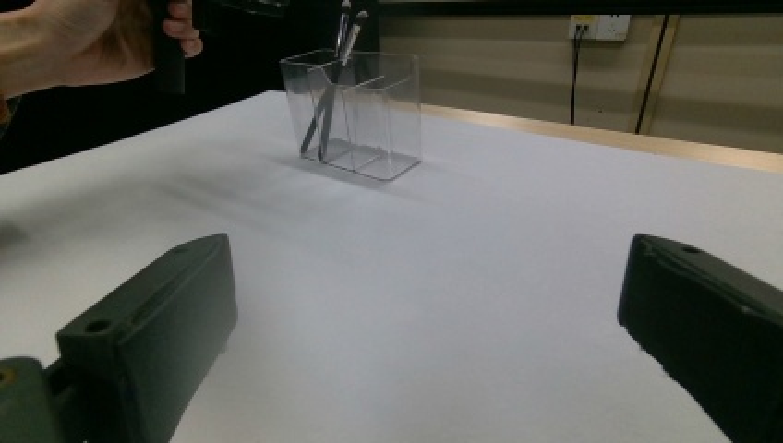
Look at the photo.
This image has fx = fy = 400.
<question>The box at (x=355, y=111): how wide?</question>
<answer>Something like 12.9 centimeters.</answer>
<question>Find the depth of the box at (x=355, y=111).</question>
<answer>Roughly 34.7 centimeters.</answer>
